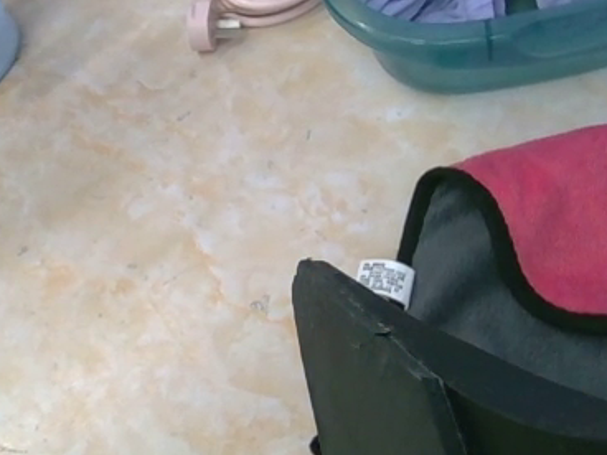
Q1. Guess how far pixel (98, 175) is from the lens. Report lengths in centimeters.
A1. 47.9

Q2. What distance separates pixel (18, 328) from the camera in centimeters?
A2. 43.1

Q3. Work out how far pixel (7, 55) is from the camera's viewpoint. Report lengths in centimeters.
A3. 53.9

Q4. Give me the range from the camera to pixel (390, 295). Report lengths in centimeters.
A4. 38.6

